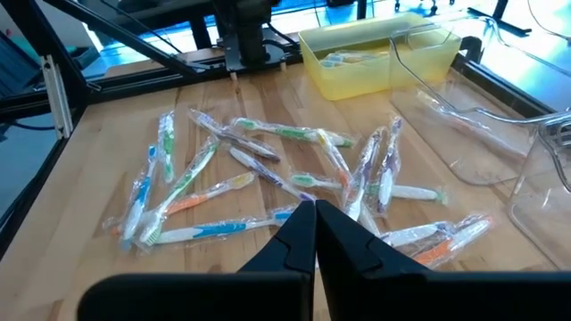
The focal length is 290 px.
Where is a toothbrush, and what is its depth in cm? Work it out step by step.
Location: (243, 179)
Opposite edges: (166, 211), (256, 175)
Size in the image = √((256 - 166)² + (211 - 175)²) = 97 px
Physical size ≈ 11.9 cm
Depth = focal length × physical size / size in the image = 290 × 11.9 / 97 = 35.6 cm
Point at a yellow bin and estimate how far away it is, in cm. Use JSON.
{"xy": [348, 80], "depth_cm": 48.2}
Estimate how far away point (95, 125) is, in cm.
52.7
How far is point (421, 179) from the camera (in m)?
0.359
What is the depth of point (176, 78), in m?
0.597
